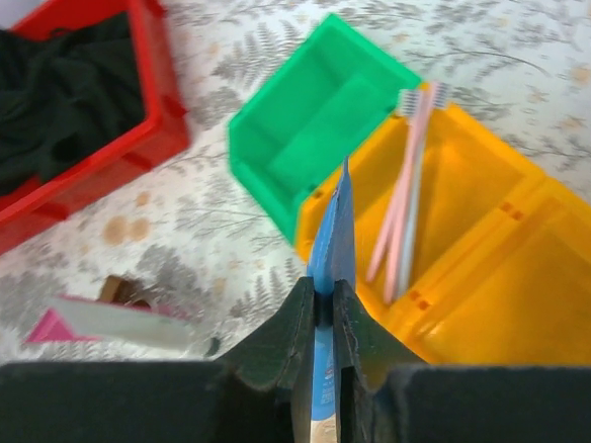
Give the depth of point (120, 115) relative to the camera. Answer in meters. 0.514 meters
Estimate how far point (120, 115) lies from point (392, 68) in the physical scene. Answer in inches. 12.5 inches
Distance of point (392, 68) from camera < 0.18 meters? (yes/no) no
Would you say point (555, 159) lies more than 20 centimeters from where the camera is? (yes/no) yes
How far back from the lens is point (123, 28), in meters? 0.595 meters
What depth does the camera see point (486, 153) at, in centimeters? 32.0 centimeters
